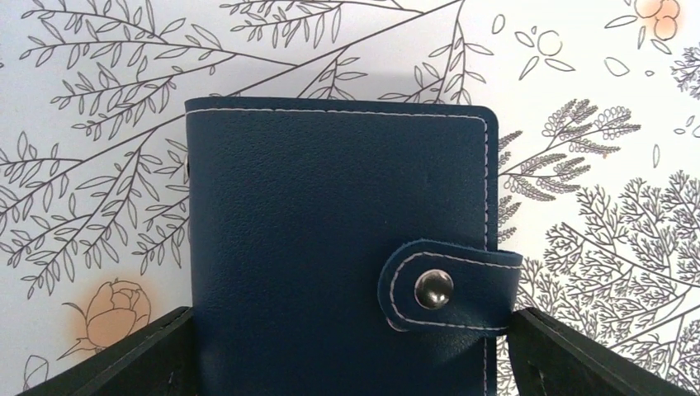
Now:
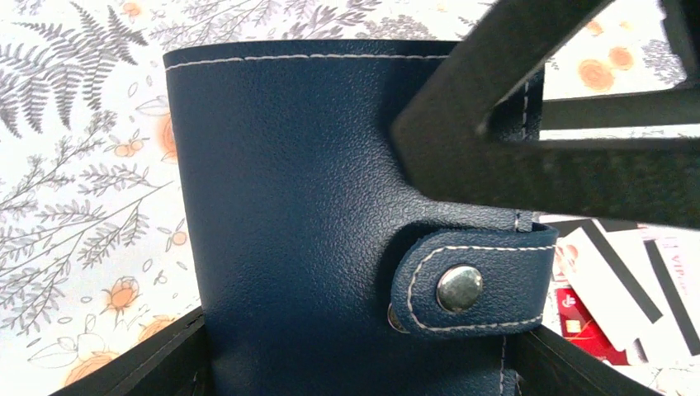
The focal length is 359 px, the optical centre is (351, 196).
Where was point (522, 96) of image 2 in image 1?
moved
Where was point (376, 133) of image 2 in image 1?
moved
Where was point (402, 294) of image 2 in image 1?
moved
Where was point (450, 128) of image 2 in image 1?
moved
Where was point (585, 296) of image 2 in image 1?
out of view
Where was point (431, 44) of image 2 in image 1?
moved
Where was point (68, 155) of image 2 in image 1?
out of view
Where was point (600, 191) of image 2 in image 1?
moved
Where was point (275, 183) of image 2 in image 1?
moved
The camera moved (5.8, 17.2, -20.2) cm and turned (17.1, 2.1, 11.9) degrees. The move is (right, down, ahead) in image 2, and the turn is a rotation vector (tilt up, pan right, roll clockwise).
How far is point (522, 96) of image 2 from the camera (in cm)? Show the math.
In image 1: it moved, so can't triangulate
Depth by eye ≈ 6.6 cm
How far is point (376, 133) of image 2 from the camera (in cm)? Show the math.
In image 1: it moved, so can't triangulate
Depth by eye ≈ 6.6 cm
